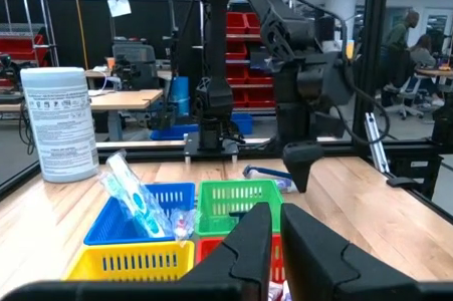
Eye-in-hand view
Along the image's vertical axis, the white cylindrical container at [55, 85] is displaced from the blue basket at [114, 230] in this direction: up.
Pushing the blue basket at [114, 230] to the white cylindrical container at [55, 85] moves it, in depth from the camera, farther
